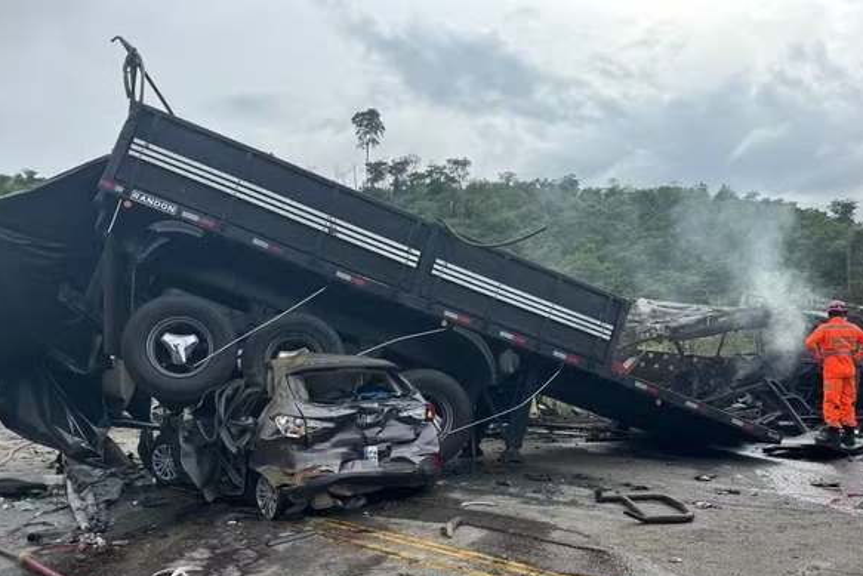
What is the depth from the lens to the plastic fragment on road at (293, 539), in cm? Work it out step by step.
Opposite edges: (266, 544), (315, 533)
True span parallel to the image plane ≈ 36.8 cm
Apparent span = √((315 - 266)² + (544 - 533)²) = 50 px
Focal length ≈ 770 px
Depth = focal length × true span / apparent span = 770 × 36.8 / 50 = 566.7 cm
